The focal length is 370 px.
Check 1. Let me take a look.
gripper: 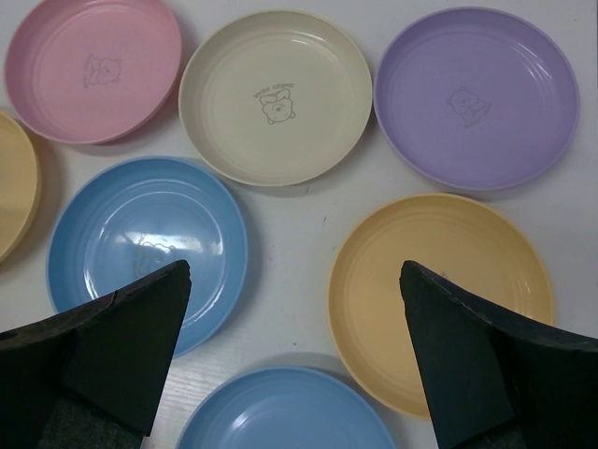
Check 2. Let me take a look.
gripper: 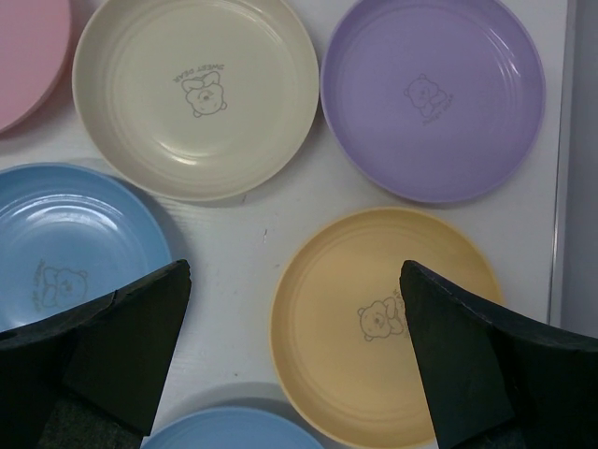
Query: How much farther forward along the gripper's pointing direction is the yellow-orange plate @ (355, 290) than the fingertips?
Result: 0.079 m
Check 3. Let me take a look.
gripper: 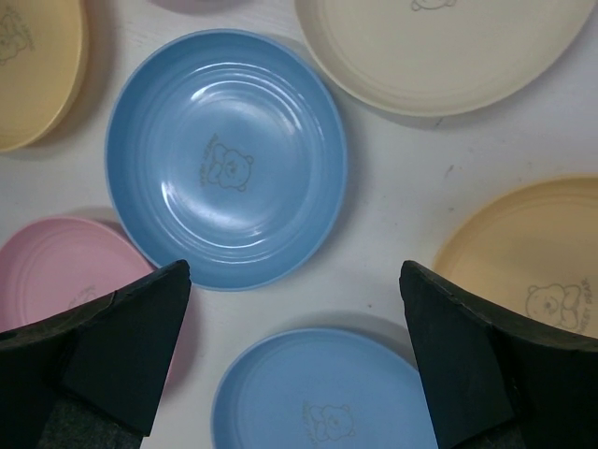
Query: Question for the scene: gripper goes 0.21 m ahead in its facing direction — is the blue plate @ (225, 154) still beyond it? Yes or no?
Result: no
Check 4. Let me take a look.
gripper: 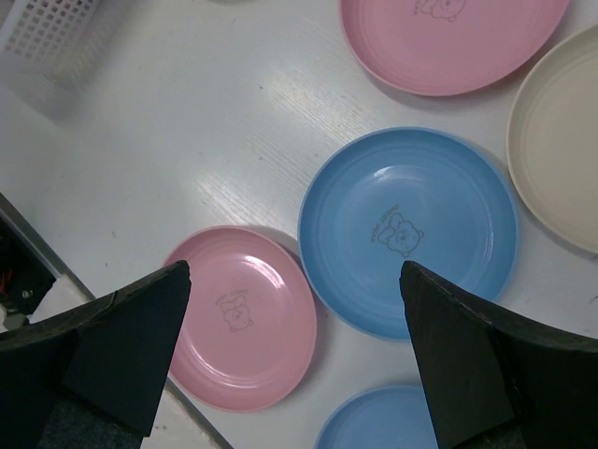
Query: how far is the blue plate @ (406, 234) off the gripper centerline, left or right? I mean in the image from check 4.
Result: right 0.102 m
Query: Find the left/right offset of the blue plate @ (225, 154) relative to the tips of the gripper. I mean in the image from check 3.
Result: left 0.062 m
